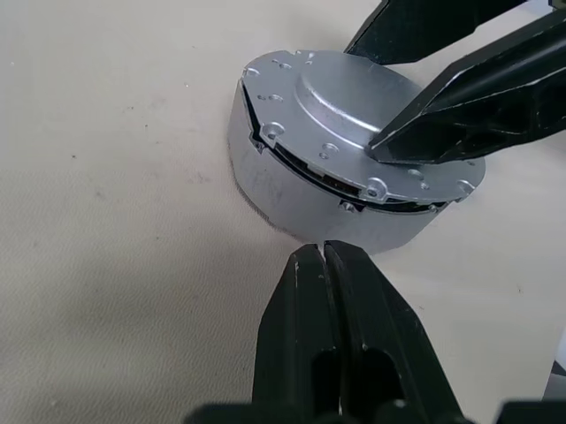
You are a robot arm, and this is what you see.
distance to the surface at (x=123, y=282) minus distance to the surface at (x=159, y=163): -0.03 m
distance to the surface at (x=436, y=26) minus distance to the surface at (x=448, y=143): 0.03 m
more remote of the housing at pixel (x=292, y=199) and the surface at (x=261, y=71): the surface at (x=261, y=71)
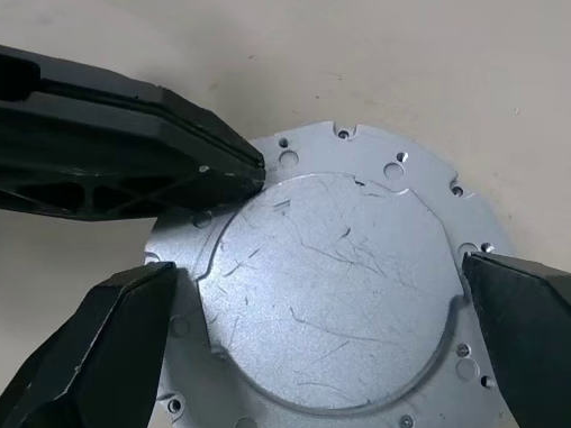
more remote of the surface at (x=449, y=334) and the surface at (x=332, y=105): the surface at (x=332, y=105)
